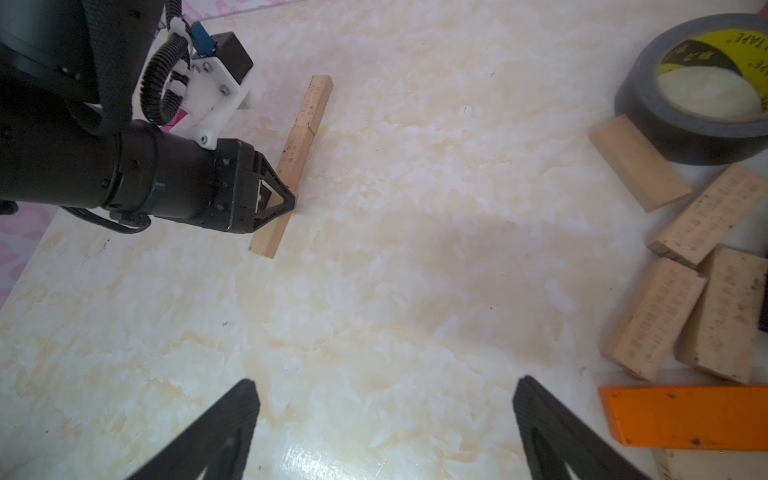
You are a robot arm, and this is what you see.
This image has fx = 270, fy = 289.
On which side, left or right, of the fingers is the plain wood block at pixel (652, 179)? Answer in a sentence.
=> I'd say right.
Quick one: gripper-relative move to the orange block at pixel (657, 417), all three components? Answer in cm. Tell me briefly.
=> Should be 16.6 centimeters right, 7.3 centimeters down and 3.9 centimeters forward.
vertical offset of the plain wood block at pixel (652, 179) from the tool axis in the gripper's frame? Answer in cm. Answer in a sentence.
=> You need 3.6 centimeters up.
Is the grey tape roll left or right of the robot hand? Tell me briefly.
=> Right, that's it.
